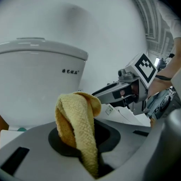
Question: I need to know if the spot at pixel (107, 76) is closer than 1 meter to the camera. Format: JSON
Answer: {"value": true}

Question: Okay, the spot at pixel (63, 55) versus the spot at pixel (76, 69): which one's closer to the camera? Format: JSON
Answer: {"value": "spot at pixel (63, 55)"}

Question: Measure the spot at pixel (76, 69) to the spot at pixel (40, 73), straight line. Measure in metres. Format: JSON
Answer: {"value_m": 0.096}

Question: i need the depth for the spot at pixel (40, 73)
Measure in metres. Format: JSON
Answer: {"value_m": 0.091}

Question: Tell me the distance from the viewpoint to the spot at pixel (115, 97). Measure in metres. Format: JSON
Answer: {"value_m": 0.122}

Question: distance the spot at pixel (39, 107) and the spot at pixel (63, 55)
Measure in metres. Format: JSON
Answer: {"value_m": 0.181}

